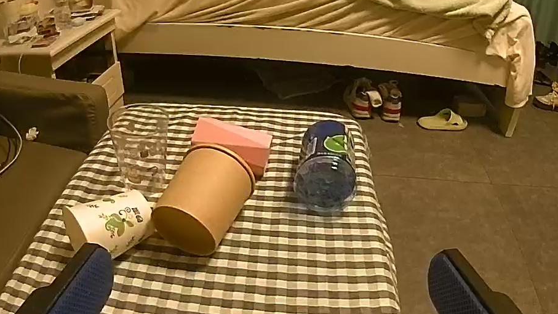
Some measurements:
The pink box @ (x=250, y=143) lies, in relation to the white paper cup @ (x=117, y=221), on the right side of it in the image.
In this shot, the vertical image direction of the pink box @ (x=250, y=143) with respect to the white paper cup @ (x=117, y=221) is up.
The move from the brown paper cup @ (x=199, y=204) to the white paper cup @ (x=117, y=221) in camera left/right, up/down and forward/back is 0.081 meters to the left, 0.018 meters down and 0.007 meters back.
